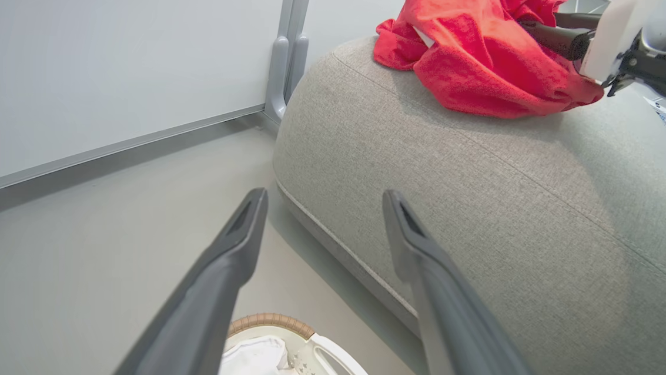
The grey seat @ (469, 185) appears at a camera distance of 29 centimeters.
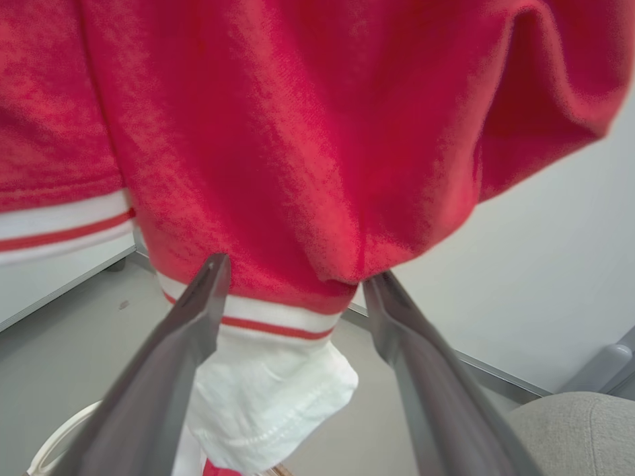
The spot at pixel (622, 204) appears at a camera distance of 47 centimeters.
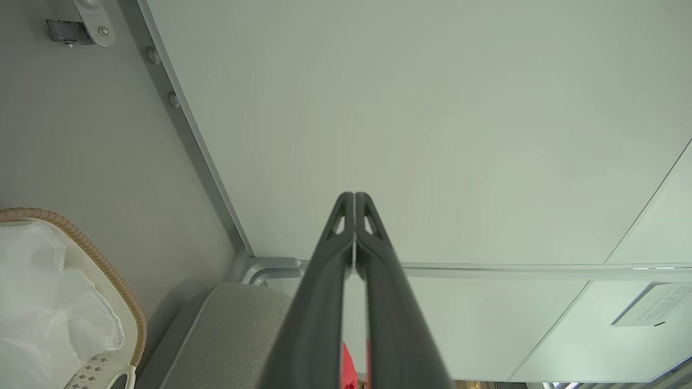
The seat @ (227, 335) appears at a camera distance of 56 centimeters.
